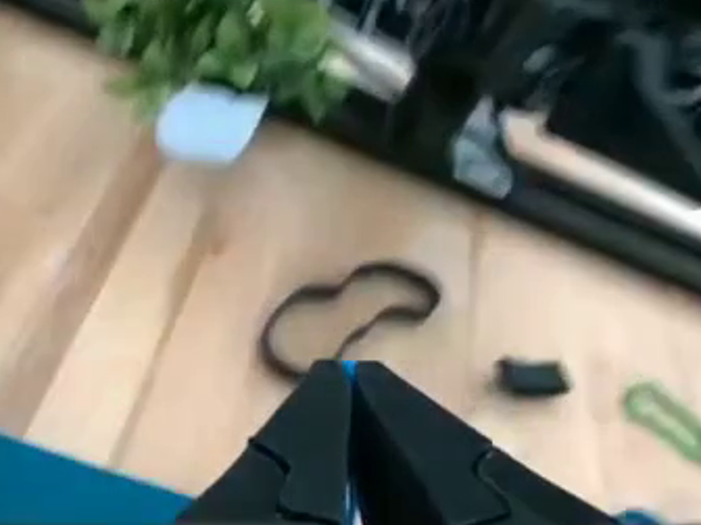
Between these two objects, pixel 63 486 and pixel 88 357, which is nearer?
pixel 63 486

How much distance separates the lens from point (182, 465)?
323mm

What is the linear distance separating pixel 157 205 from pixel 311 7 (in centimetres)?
15.4

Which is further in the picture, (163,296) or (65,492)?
(163,296)

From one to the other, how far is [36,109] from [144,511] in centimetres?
30.2

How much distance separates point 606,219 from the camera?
0.61 metres

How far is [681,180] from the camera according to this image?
0.30 m

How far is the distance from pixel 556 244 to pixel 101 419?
0.40m

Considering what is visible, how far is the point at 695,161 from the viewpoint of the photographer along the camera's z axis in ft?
0.98

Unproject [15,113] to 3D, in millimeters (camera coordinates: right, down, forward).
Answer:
(-221, -98, 426)

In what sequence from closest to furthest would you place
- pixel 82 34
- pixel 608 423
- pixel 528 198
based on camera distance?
pixel 608 423 → pixel 82 34 → pixel 528 198

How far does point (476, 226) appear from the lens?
1.814ft

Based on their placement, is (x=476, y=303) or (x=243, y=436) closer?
(x=243, y=436)

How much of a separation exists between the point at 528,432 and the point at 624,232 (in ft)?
0.83

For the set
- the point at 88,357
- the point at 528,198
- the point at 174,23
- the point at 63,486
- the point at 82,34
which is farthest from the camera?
the point at 528,198

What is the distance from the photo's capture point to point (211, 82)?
0.40m

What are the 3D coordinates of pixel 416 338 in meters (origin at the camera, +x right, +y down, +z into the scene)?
(0.041, 0.049, 0.445)

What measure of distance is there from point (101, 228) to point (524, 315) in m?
0.30

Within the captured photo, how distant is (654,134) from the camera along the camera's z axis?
0.31 m

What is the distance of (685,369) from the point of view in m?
0.54

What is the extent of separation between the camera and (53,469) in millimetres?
243

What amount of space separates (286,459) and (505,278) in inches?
18.48

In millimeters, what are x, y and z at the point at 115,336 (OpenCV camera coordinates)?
(-126, 40, 353)
